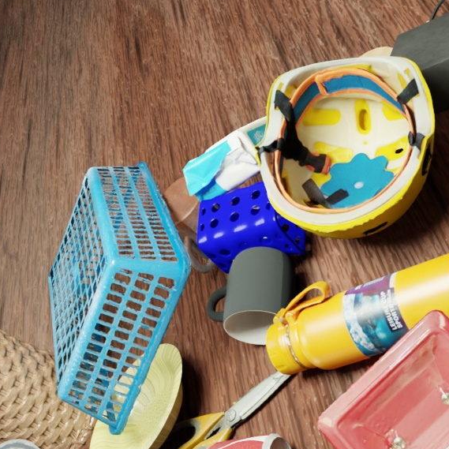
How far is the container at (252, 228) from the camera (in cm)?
92.6
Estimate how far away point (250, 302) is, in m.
0.853
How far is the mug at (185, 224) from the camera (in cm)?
102.2
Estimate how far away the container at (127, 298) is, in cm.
99.5
